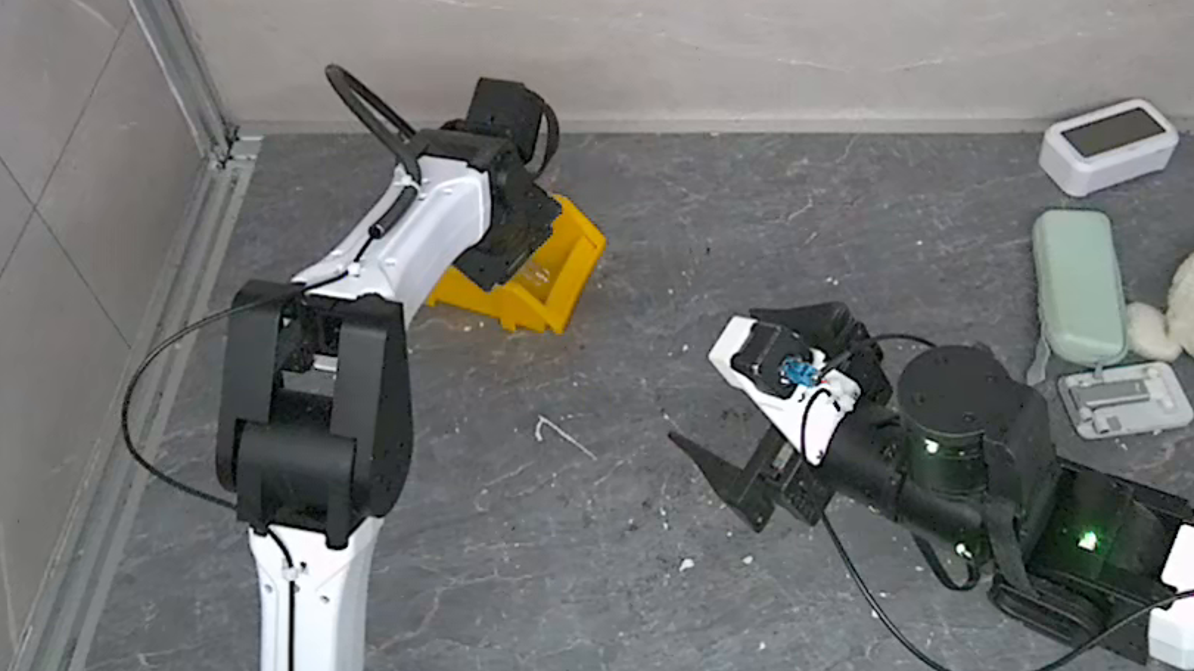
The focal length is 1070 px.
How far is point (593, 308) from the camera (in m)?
1.07
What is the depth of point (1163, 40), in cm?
118.5
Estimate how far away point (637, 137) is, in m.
1.23
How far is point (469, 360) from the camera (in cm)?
104.3
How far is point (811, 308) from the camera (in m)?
0.67
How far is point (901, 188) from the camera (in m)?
1.19
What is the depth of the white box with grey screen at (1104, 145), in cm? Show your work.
Opposite edges: (1039, 167), (1170, 123)
True span ≈ 15.6 cm
Span in pixels = sqrt((1170 - 1039)^2 + (167 - 123)^2) = 138 px
Depth = focal length * true span / span in pixels = 1070 * 15.6 / 138 = 121.0 cm
